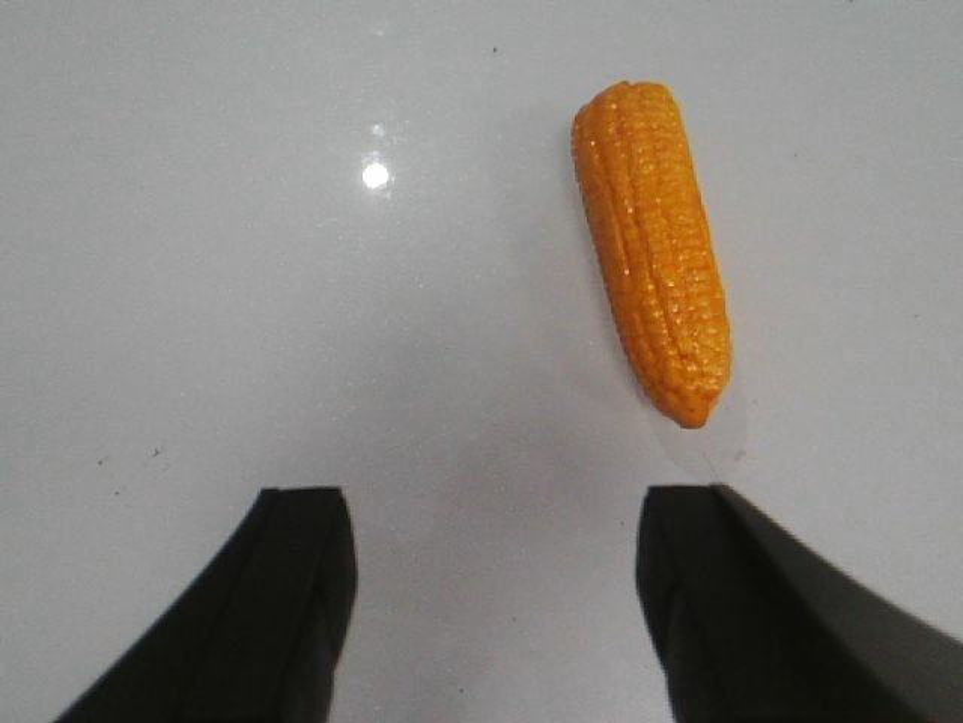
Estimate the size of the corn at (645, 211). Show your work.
True span ≈ 13.5 cm
Edges: (614, 85), (698, 426)
Span in pixels = √((698 − 614)² + (426 − 85)²) = 351 px
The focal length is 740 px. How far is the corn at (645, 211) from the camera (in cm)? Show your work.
Distance from the camera = focal length × true span ÷ span in pixels = 740 × 13.5 ÷ 351 = 28.5 cm
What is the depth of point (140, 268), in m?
0.328
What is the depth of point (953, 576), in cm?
26.6
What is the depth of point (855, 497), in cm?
27.7
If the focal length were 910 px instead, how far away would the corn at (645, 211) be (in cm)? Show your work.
Distance from the camera = focal length × true span ÷ span in pixels = 910 × 13.5 ÷ 351 = 35.0 cm
